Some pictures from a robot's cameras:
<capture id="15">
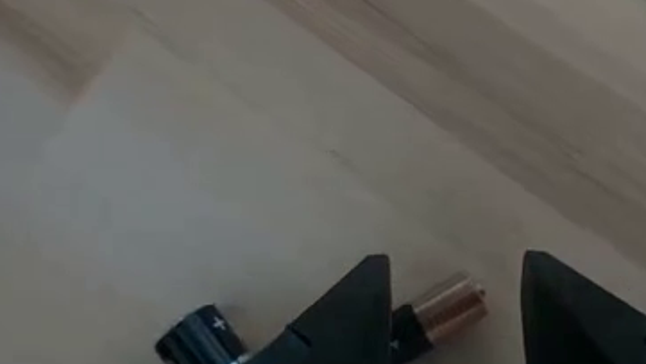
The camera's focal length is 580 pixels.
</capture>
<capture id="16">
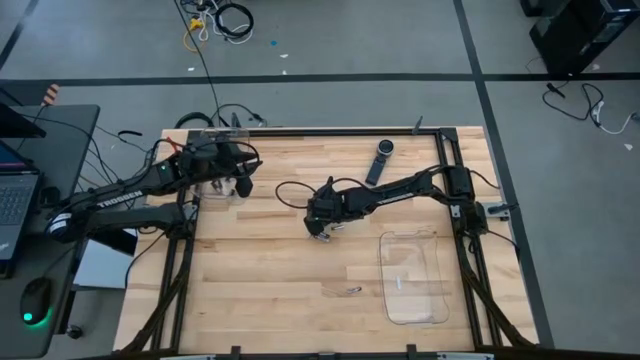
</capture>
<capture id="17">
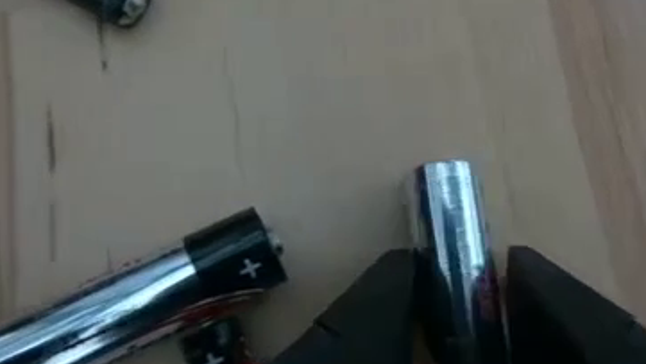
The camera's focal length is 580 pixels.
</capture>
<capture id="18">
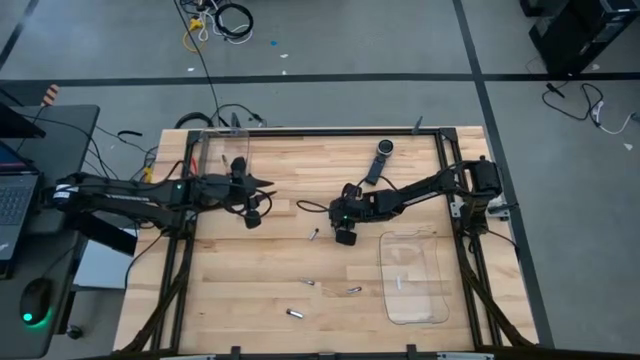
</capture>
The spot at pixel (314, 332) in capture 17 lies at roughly 73 mm from the camera.
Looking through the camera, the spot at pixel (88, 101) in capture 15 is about 141 mm away.
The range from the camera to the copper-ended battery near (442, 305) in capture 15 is 117 mm.
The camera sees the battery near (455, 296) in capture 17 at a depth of 87 mm.
